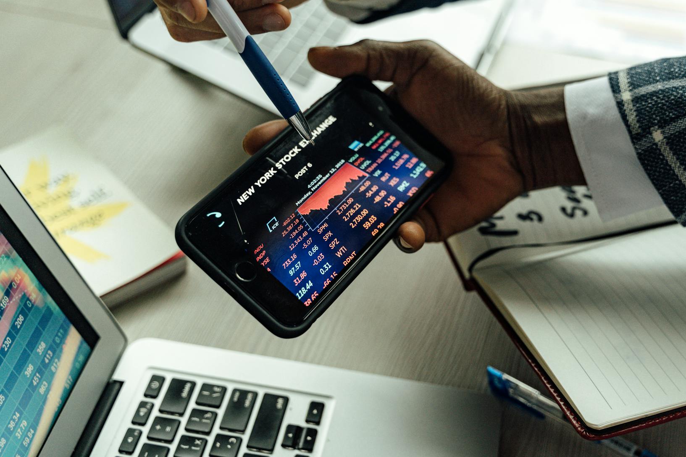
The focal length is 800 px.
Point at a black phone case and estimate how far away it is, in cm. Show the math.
Pixel: (359, 259)
Opposite edges: (223, 288), (427, 131)
Size in pixels = √((427 - 223)² + (288 - 131)²) = 257 px
Actual size ≈ 12.7 cm
Distance = focal length · actual size / size in pixels = 800 · 12.7 / 257 = 39.5 cm
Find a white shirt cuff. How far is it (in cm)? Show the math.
Pixel: (606, 152)
Opposite edges: (579, 83), (631, 214)
Size in pixels = √((631 - 579)² + (214 - 83)²) = 141 px
Actual size ≈ 7.9 cm
Distance = focal length · actual size / size in pixels = 800 · 7.9 / 141 = 44.8 cm
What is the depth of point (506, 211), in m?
0.479
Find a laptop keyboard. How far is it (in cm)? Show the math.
Pixel: (298, 40)
Opposite edges: (235, 53), (341, 18)
Size in pixels = √((341 - 235)² + (53 - 18)²) = 112 px
Actual size ≈ 7.9 cm
Distance = focal length · actual size / size in pixels = 800 · 7.9 / 112 = 56.4 cm
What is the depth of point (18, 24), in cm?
59.7
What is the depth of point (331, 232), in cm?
41.1
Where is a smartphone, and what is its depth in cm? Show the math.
Pixel: (314, 207)
Opposite edges: (224, 287), (413, 120)
Size in pixels = √((413 - 224)² + (287 - 120)²) = 252 px
Actual size ≈ 12.9 cm
Distance = focal length · actual size / size in pixels = 800 · 12.9 / 252 = 41.0 cm
